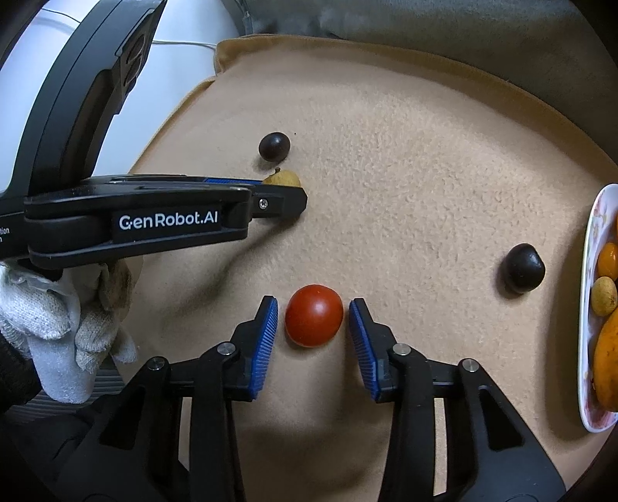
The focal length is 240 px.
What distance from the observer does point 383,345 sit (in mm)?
81

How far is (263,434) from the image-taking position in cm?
12.0

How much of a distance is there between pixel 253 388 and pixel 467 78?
0.871ft

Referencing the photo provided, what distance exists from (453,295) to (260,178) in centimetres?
16.0

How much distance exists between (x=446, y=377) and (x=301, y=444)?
4.23 inches

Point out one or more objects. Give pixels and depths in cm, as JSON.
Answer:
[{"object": "red tomato", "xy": [313, 314], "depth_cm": 11.3}]

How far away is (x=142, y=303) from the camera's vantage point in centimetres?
18.8

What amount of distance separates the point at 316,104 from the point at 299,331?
18.5 cm

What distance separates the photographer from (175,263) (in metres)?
0.186

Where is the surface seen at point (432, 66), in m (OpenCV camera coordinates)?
(0.117, -0.169, 0.156)

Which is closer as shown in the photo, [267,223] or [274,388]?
[274,388]

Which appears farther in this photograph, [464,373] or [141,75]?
[141,75]

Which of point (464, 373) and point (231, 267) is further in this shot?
point (231, 267)

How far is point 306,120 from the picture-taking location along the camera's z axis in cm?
18.6

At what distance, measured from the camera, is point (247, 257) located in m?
0.164

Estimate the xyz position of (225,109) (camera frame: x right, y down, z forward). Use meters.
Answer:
(-0.098, -0.157, 0.234)

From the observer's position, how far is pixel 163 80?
0.222 meters

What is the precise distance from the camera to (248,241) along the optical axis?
0.553ft
